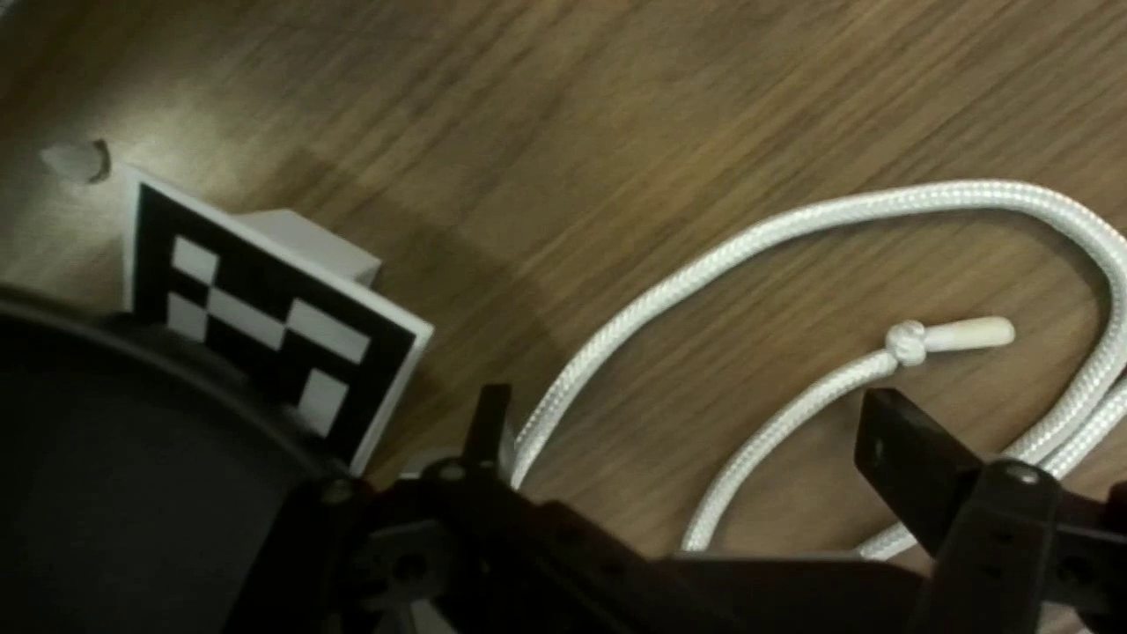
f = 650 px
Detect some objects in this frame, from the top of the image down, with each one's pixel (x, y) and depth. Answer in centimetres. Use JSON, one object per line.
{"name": "small grey object", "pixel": [82, 162], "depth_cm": 15.5}
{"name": "black and white marker", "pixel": [277, 295], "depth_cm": 13.7}
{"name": "white rope", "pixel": [1090, 407], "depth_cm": 16.3}

